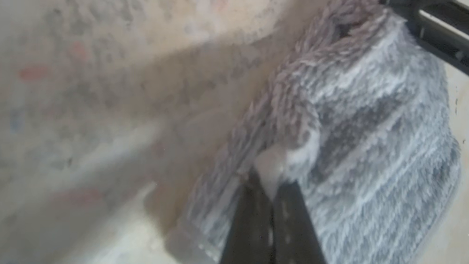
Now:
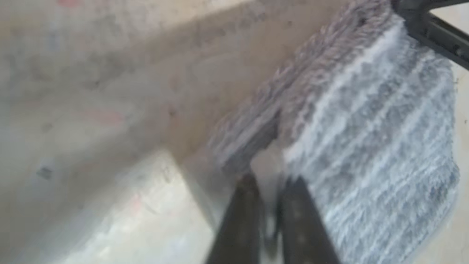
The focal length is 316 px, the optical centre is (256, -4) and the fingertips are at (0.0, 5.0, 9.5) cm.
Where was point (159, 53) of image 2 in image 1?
[141, 117]
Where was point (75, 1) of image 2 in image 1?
[41, 73]
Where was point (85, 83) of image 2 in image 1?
[55, 163]
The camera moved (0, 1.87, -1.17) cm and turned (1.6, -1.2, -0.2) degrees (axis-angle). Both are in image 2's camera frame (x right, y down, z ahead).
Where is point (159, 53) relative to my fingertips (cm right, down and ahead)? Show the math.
In image 1: (141, 117)
Lens distortion: small
Without the rotation = (141, 117) rotated by (-1.6, 1.2, 0.2) degrees = (147, 126)
Disparity in y = 126 − 53 = 73 px
Pixels from centre = 126 − (-4) = 130 px
Depth = (focal length × move down − pixels from centre × move ahead) / disparity = (316 × 1.87 − 130 × (-1.17)) / 73 = (590.92 − (-152.1)) / 73 = 743.02 / 73 = 10.2 cm
Right of the camera = (x − centre x) × depth / focal length = (159 − 256) × 10.2 / 316 = -3.1 cm
Down from the camera = (y − centre y) × depth / focal length = (53 − (-4)) × 10.2 / 316 = 1.8 cm
Offset = (right, down, depth) − fingertips = (-3.1, 1.8, 10.2) − (0.0, 5.0, 9.5) = (-3.1, -3.2, 0.7) cm
Would closing now pinch that exact spot? no
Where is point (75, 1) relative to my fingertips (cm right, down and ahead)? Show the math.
In image 1: (41, 73)
Lens distortion: small
Without the rotation = (41, 73) rotated by (-1.6, 1.2, 0.2) degrees = (49, 81)
Disparity in y = 81 − 1 = 80 px
Pixels from centre = 81 − (-4) = 85 px
Depth = (focal length × move down − pixels from centre × move ahead) / disparity = (316 × 1.87 − 85 × (-1.17)) / 80 = (590.92 − (-99.45)) / 80 = 690.37 / 80 = 8.6 cm
Right of the camera = (x − centre x) × depth / focal length = (75 − 256) × 8.6 / 316 = -4.9 cm
Down from the camera = (y − centre y) × depth / focal length = (1 − (-4)) × 8.6 / 316 = 0.1 cm
Offset = (right, down, depth) − fingertips = (-4.9, 0.1, 8.6) − (0.0, 5.0, 9.5) = (-4.9, -4.9, -0.9) cm
Would closing now pinch that exact spot? no
